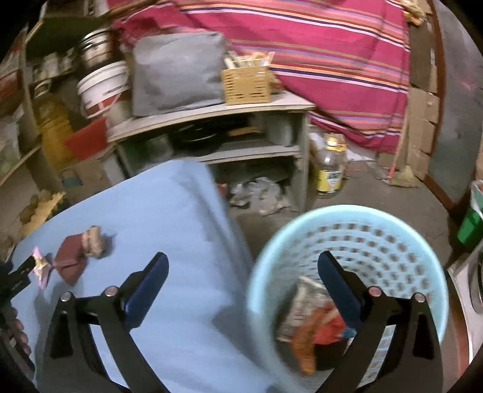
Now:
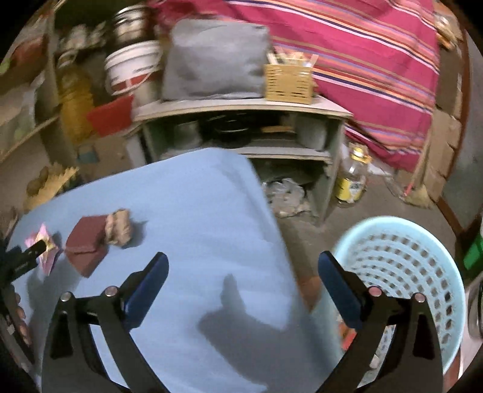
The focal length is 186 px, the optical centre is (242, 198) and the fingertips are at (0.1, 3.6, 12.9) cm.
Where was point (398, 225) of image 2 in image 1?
[355, 213]
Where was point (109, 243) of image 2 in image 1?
[87, 255]
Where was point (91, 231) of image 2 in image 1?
[73, 247]
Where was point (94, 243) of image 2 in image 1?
[76, 256]
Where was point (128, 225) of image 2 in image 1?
[99, 239]
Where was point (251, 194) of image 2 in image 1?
[206, 200]
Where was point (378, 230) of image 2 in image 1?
[328, 220]
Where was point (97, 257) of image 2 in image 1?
[79, 268]
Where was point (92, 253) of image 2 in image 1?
[75, 265]
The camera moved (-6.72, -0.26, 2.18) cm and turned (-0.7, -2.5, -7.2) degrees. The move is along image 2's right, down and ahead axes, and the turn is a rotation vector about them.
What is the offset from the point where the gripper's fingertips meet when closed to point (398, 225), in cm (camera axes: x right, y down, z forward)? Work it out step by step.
Match in image 1: (355, 213)
Lens distortion: too large to triangulate
Estimated depth: about 19.3 cm
Right of the camera: about 22.2 cm
Down from the camera: about 3.8 cm
Offset = (right, down, depth) - fingertips = (22.2, 3.8, 19.3) - (0.1, 3.6, 12.9) = (22.1, 0.2, 6.4) cm
Would the fingertips close on that exact spot? no
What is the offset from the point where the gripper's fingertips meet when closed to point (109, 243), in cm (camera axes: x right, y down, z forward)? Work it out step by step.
Match in image 1: (87, 255)
Lens distortion: too large to triangulate
Estimated depth: about 19.8 cm
Right of the camera: about -18.0 cm
Down from the camera: about 6.0 cm
Offset = (right, down, depth) - fingertips = (-18.0, 6.0, 19.8) - (0.1, 3.6, 12.9) = (-18.1, 2.4, 6.9) cm
Would the fingertips close on that exact spot? no
